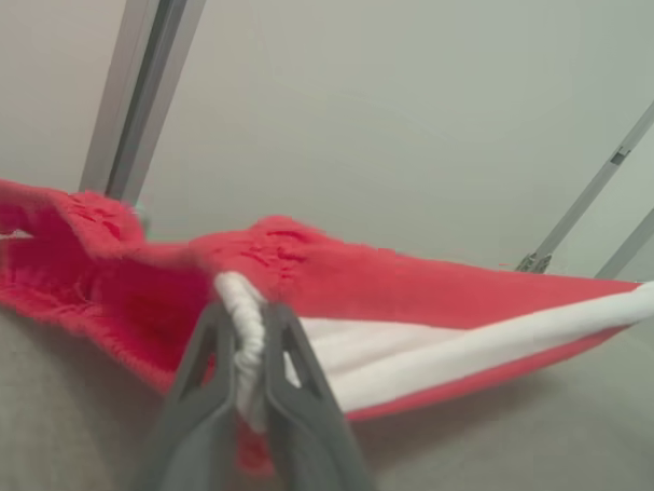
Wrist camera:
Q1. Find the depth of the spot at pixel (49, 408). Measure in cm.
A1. 15.5 cm.

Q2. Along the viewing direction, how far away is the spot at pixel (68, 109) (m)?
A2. 0.454 m.

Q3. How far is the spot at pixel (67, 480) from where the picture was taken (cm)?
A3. I'd estimate 13.6 cm.

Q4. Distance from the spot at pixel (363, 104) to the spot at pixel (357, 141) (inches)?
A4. Around 2.0 in, point to point.

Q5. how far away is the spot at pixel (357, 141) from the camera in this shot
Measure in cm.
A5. The depth is 70.2 cm.

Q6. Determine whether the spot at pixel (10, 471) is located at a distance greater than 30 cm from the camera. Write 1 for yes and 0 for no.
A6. 0

